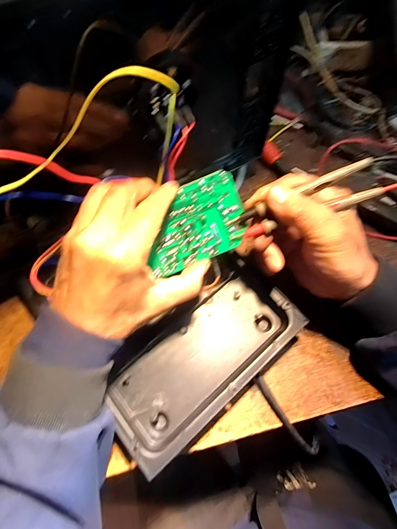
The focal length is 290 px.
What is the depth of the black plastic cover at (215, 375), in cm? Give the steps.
Edges: (121, 443), (275, 288)
True span ≈ 21.0 cm
Span in pixels = sqrt((275 - 121)^2 + (443 - 288)^2) = 218 px
Distance from the camera = focal length * true span / span in pixels = 290 * 21.0 / 218 = 27.9 cm
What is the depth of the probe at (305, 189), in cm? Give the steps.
Edges: (229, 222), (373, 160)
True span ≈ 13.1 cm
Span in pixels = sqrt((373 - 229)^2 + (222 - 160)^2) = 157 px
Distance from the camera = focal length * true span / span in pixels = 290 * 13.1 / 157 = 24.2 cm
